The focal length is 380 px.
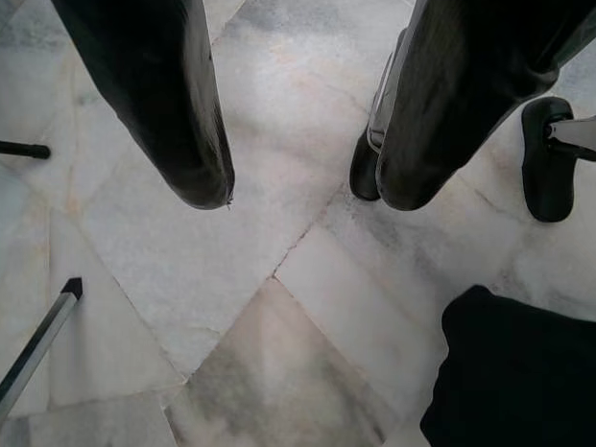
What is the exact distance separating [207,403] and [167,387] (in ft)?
0.222

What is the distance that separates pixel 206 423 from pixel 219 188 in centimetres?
59.4

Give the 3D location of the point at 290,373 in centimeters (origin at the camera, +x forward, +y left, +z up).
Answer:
(57.3, 1.2, -22.8)

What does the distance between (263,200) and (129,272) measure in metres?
0.243

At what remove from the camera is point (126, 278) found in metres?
0.600

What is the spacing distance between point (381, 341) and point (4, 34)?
82.9cm

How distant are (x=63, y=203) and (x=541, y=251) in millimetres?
751

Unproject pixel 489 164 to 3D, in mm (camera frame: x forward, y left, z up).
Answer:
(571, -288, 88)

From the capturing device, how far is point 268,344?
22.72 inches

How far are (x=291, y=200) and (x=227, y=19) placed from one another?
0.310 metres

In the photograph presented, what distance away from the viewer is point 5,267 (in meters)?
0.616

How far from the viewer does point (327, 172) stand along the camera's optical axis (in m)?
0.586

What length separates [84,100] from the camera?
64.3 centimetres

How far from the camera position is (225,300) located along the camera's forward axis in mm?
586

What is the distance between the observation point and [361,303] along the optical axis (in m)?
0.570

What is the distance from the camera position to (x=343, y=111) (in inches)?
23.17

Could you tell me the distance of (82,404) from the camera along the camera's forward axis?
58.5cm

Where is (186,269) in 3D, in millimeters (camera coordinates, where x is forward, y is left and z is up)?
(594, 174, -72)
